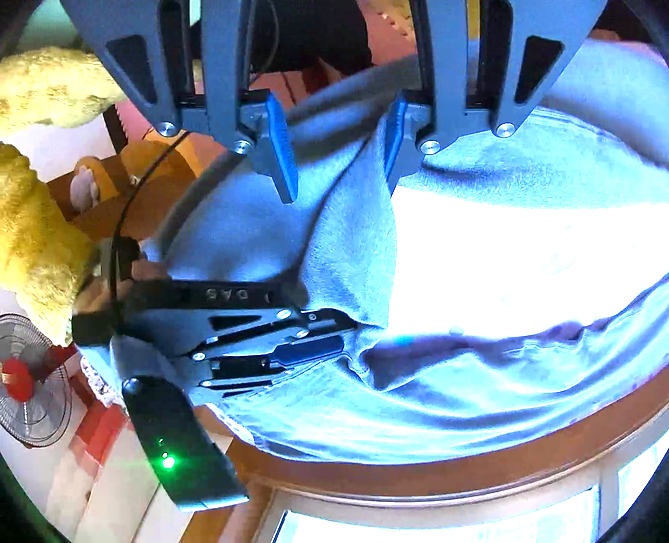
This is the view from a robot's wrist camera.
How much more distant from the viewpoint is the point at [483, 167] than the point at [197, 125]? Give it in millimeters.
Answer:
roughly 54 millimeters
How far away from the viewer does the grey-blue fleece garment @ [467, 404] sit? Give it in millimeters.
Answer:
roughly 213 millimeters
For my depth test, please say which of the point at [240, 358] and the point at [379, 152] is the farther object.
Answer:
the point at [240, 358]
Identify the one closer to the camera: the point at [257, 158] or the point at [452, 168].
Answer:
the point at [257, 158]
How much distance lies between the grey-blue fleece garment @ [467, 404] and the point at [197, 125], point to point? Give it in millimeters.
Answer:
roughly 303 millimeters
